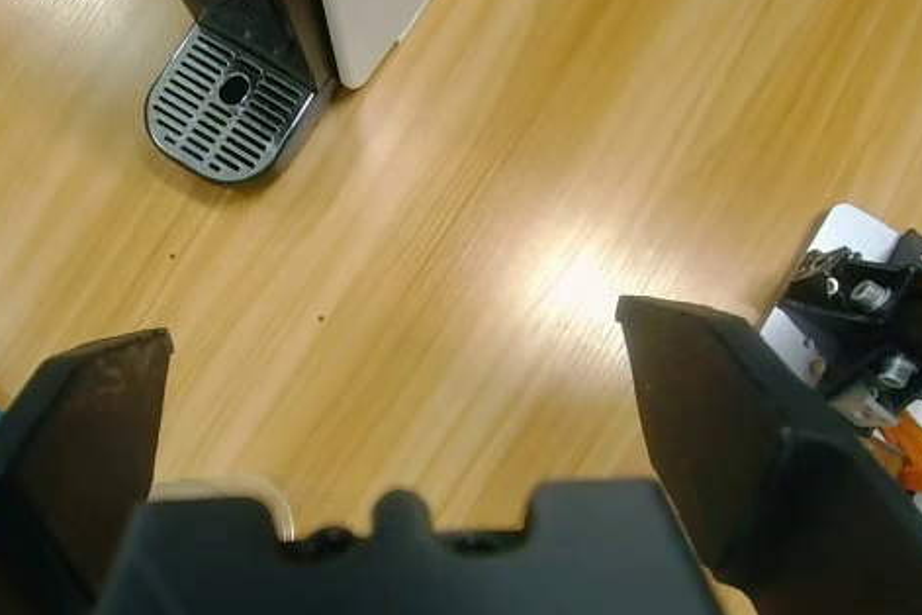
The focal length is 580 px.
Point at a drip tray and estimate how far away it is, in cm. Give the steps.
Pixel: (224, 112)
Edge pixels: (160, 78), (291, 149)
Apparent size = sqrt((291 - 160)^2 + (149 - 78)^2) = 149 px
Real size ≈ 8.6 cm
Depth = focal length * real size / apparent size = 580 * 8.6 / 149 = 33.5 cm
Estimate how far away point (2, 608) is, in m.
0.075
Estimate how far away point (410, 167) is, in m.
0.347
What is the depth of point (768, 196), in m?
0.337
